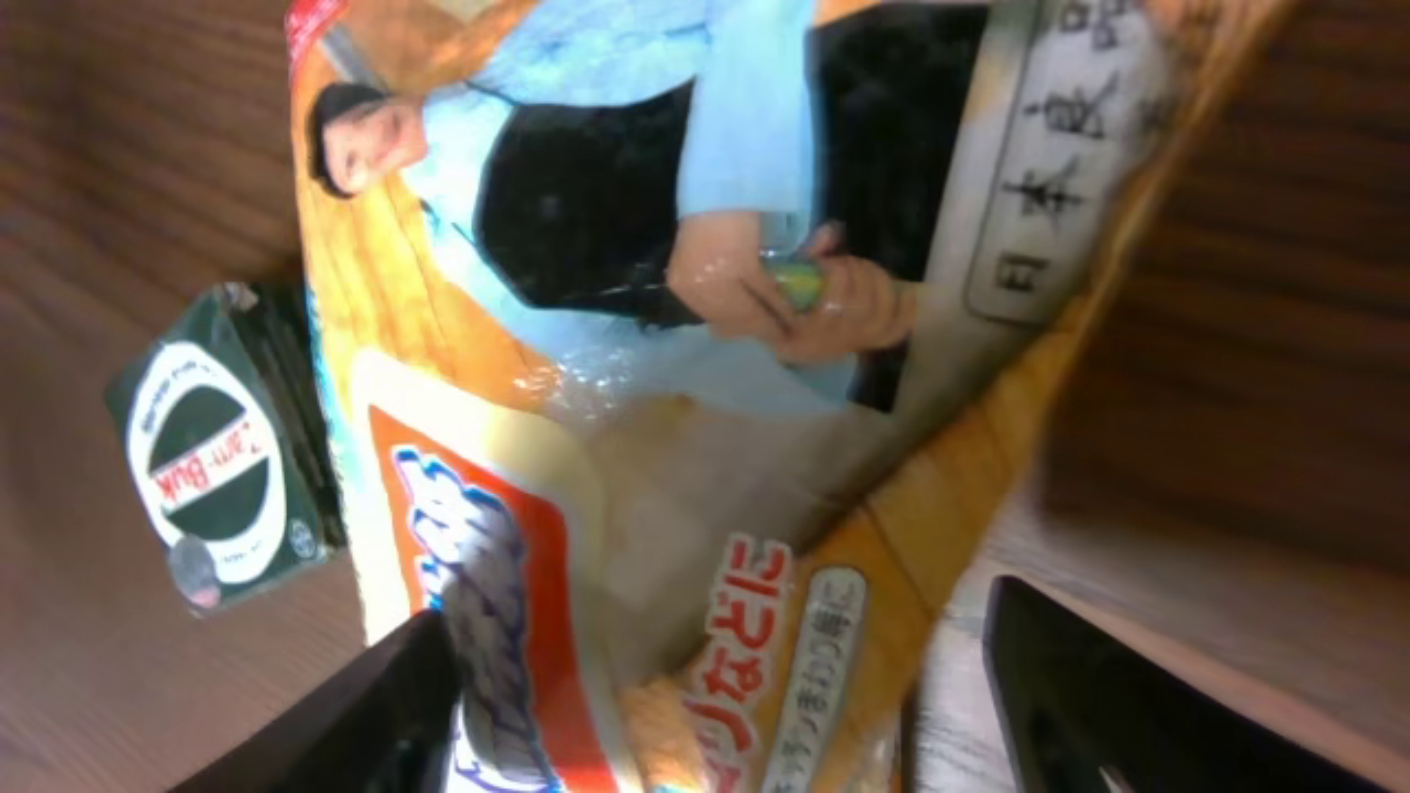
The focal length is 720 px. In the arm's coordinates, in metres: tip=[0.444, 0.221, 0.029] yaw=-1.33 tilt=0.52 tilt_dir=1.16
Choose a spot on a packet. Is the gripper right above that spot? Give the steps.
Packet: pixel (721, 232)
Where the gripper would land: (697, 656)
Offset right in the image ≈ 0.010 m
Offset up in the image ≈ 0.053 m
Image right, in the arm's axes = (cos(yaw), sin(yaw)) = (cos(-1.33), sin(-1.33)) = (0.238, -0.971)
Image up, in the arm's axes = (-sin(yaw), cos(yaw)) = (0.971, 0.238)
Move = offset right · image right + offset up · image up = 0.010 · (0.238, -0.971) + 0.053 · (0.971, 0.238) = (0.054, 0.003) m
New position = tip + move = (0.444, 0.221) + (0.054, 0.003) = (0.498, 0.224) m
Distance to move = √(0.054² + 0.003²) = 0.054 m
Lined up (within 0.02 m)? 0.054 ≥ 0.02, so no
